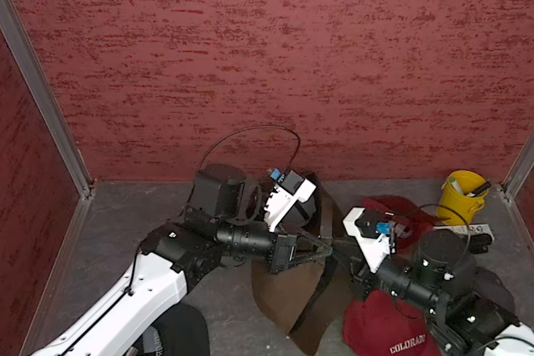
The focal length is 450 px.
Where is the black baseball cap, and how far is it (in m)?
(172, 353), 0.901 m
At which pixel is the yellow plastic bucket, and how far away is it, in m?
(463, 192), 1.108 m
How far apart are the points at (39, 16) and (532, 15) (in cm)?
100.1
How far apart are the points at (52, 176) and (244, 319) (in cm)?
60.5
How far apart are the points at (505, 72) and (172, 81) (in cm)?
75.2
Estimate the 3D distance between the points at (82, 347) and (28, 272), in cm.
68.0
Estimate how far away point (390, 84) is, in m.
1.015
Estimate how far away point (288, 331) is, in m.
0.728
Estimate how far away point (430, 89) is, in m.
1.035
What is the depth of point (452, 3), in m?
0.881
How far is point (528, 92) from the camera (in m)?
1.046
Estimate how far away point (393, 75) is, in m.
1.001
